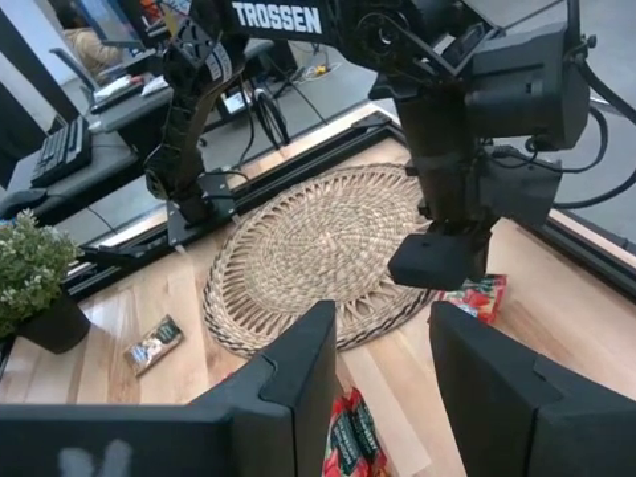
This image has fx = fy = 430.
Prompt: Do you think pixel [20, 54] or pixel [611, 329] is closer to the camera?
a: pixel [20, 54]
b: pixel [611, 329]
Response: b

Prompt: Distance from pixel [208, 346] to pixel [20, 54]?
a: 2.880 m
b: 5.215 m
c: 9.441 m
d: 1.591 m
Response: b

Prompt: Which is farther from the spot the photo was taken from, pixel [147, 53] or pixel [208, 346]?
a: pixel [147, 53]
b: pixel [208, 346]
Response: a

Prompt: How much extra depth does pixel [468, 216] have over pixel [533, 66]?
a: 0.262 m
b: 0.185 m
c: 0.131 m
d: 0.092 m
Response: d

Prompt: So is pixel [183, 387] further from the camera than 0.2 m, would you say?
a: No
b: Yes
Response: b

Prompt: Now find how far pixel [183, 387] is from pixel [611, 329].
a: 0.828 m
b: 0.444 m
Response: b

Prompt: Find the distance between pixel [533, 66] and pixel [147, 53].
a: 1.310 m
b: 0.654 m
Response: a

